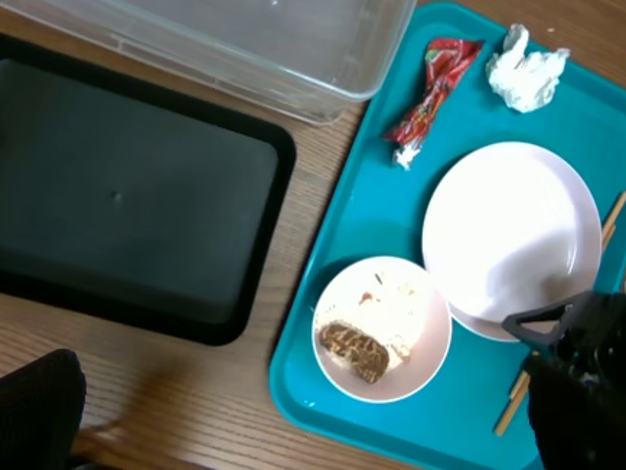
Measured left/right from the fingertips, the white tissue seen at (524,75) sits 198mm to the right.
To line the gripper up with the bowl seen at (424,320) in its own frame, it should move 102mm to the right and 195mm down.
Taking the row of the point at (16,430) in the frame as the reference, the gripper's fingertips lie above it.
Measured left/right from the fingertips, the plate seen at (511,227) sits 197mm to the right.
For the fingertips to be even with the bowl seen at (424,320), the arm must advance 257mm.
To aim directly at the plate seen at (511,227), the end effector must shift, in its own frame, down.
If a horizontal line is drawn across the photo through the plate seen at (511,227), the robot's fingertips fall below it.
